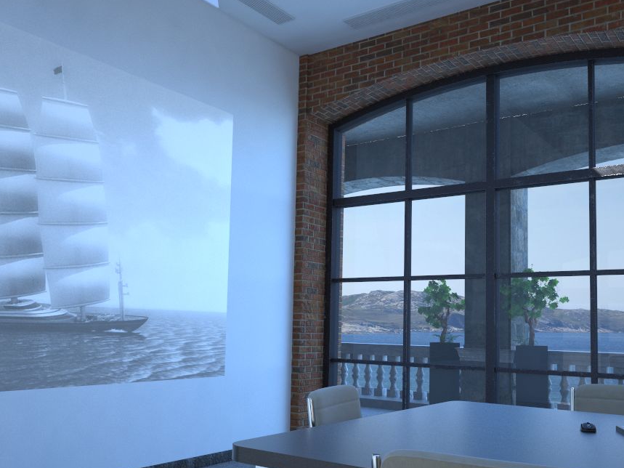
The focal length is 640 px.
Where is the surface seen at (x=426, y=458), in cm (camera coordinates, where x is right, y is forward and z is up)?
(25, 140, -50)

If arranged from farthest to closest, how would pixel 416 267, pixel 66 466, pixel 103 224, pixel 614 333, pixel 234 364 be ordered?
1. pixel 416 267
2. pixel 234 364
3. pixel 614 333
4. pixel 103 224
5. pixel 66 466

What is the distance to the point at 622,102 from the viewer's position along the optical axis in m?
5.30

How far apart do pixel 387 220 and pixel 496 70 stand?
172 cm

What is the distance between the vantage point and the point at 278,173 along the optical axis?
6429 mm

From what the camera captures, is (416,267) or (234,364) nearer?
(234,364)

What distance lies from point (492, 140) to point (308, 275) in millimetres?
2200

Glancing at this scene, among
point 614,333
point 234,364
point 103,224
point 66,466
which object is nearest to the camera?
point 66,466

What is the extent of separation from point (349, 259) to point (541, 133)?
7.37 feet

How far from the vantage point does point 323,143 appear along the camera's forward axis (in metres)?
6.91

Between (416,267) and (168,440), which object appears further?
(416,267)

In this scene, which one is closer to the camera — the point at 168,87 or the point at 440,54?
the point at 168,87

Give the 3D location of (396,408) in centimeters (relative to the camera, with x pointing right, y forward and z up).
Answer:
(82, 615, -170)

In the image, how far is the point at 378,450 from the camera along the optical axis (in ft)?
6.58

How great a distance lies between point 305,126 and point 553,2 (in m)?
2.55

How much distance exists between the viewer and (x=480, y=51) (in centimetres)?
566

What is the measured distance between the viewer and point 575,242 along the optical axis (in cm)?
536

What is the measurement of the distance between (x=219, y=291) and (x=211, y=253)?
341 mm

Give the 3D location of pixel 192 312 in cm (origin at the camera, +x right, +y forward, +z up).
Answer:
(-100, 538, -66)

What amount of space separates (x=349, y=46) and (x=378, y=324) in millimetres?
2769

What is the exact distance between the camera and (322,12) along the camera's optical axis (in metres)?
5.90

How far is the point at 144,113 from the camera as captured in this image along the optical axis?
5155mm

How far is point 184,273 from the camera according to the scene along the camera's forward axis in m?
5.36
